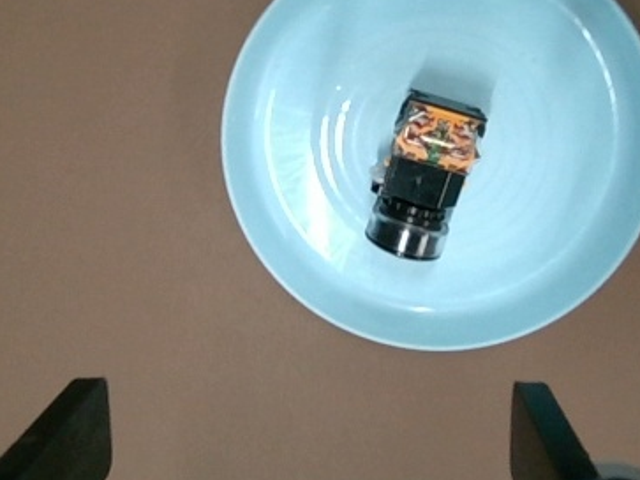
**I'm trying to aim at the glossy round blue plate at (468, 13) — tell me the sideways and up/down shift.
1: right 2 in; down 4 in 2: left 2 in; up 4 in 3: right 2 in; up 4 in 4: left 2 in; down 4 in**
3

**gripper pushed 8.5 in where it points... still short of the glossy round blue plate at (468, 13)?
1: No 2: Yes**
1

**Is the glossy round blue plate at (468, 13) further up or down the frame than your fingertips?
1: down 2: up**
2

